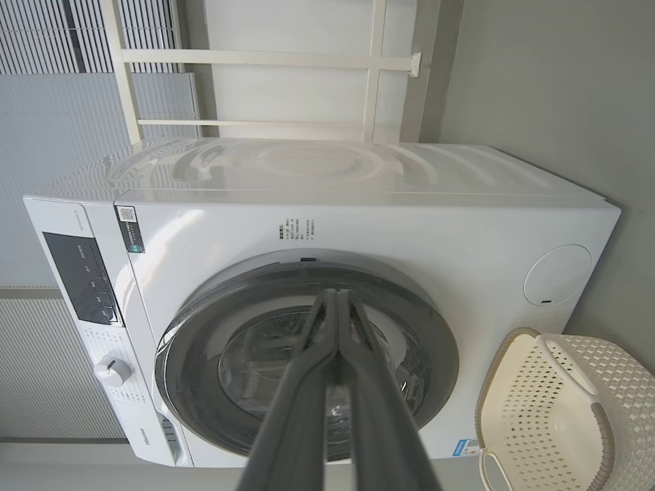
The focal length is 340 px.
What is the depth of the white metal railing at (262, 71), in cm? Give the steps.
Actual span: about 84.5 cm
Opposite edges: (114, 71), (418, 71)
Span in pixels = 418 - 114 = 304 px
Depth = focal length * actual span / span in pixels = 340 * 84.5 / 304 = 94.5 cm
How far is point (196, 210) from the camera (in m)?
0.406
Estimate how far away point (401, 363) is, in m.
0.500
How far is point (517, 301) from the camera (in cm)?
48.4
